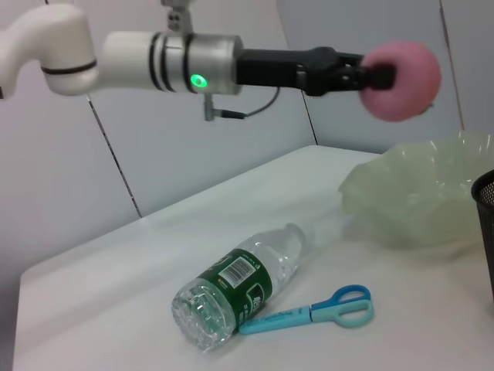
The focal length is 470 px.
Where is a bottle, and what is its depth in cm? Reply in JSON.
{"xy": [227, 295], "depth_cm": 41.3}
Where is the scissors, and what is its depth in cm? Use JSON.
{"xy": [332, 309], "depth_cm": 41.6}
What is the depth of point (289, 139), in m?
0.994
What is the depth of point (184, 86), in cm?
46.5
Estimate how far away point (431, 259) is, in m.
0.455
